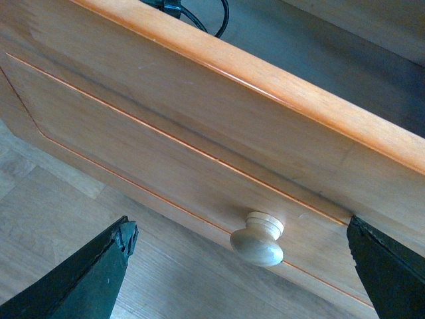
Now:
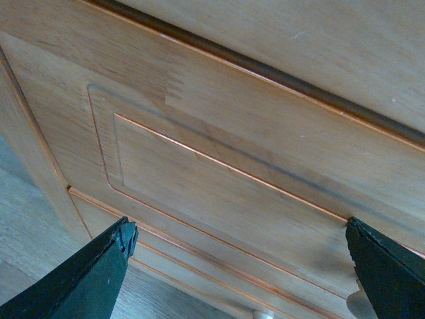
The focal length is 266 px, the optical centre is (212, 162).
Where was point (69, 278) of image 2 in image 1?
on the gripper
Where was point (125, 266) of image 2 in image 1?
on the gripper
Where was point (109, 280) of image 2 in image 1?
on the gripper
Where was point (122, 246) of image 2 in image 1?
on the gripper
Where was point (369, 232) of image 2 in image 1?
on the gripper
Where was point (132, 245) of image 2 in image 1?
on the gripper
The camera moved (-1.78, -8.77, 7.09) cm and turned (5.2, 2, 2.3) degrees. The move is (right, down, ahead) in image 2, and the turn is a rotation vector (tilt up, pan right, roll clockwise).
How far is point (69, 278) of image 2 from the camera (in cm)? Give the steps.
In image 1: it moves with the camera, so can't triangulate
Depth by eye ≈ 6.7 cm
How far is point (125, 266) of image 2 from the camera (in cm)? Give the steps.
In image 1: it moves with the camera, so can't triangulate
Depth by eye ≈ 9.4 cm
